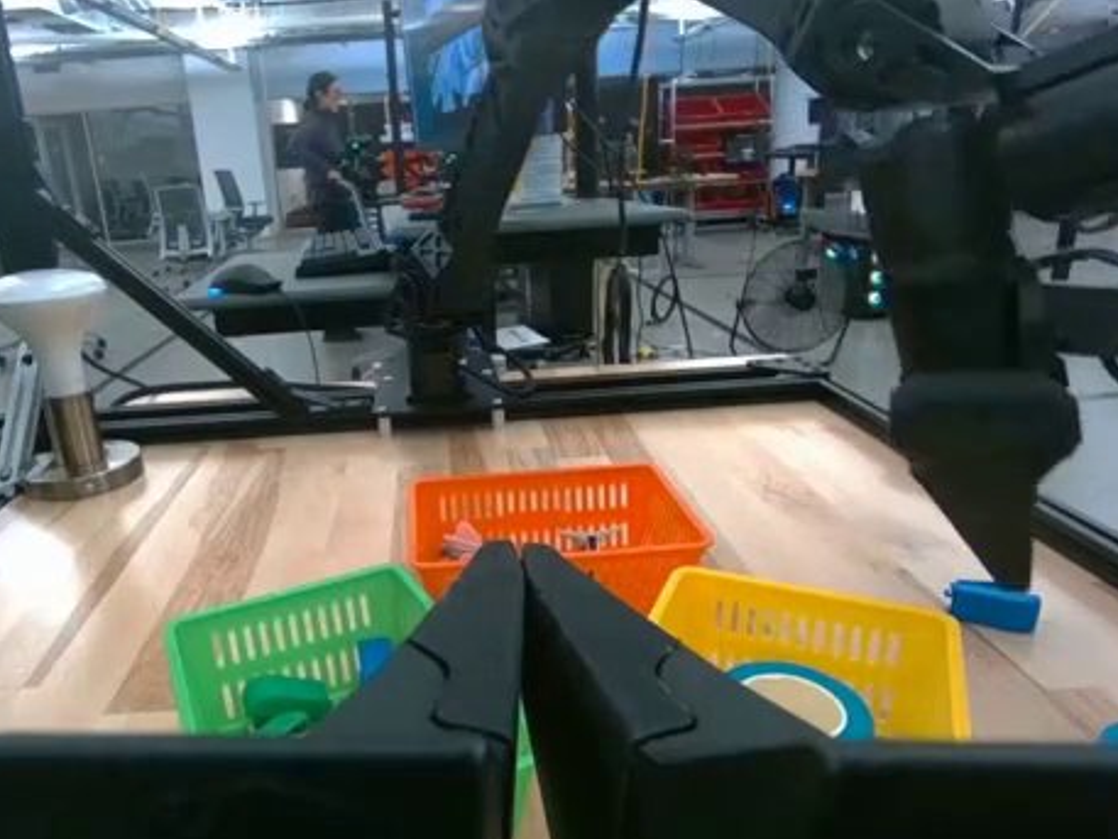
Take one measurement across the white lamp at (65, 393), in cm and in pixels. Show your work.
Real size ~ 18.0 cm
Endpoints: (39, 273), (88, 495)
Apparent size = sqrt((88 - 39)**2 + (495 - 273)**2) = 227 px
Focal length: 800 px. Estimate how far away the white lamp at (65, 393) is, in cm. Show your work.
Distance = focal length * real size / apparent size = 800 * 18.0 / 227 = 63.4 cm
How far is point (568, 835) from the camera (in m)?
0.080
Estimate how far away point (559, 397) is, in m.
0.775
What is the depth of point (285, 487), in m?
0.643
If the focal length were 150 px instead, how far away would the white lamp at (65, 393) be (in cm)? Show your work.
Distance = focal length * real size / apparent size = 150 * 18.0 / 227 = 11.9 cm
